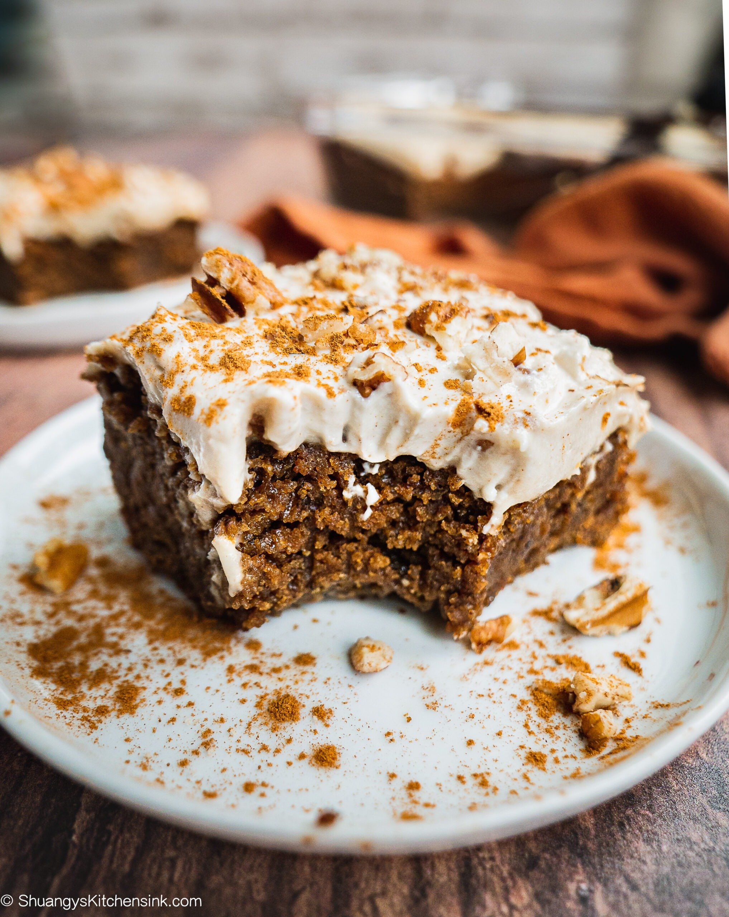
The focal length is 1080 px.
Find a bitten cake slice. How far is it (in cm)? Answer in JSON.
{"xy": [358, 434], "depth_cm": 17.2}
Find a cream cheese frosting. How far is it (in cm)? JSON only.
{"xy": [376, 374], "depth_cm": 16.8}
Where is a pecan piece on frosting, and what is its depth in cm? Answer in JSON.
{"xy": [231, 285], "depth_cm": 18.1}
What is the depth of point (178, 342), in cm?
17.3
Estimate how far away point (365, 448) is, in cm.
17.3
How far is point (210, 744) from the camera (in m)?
0.160
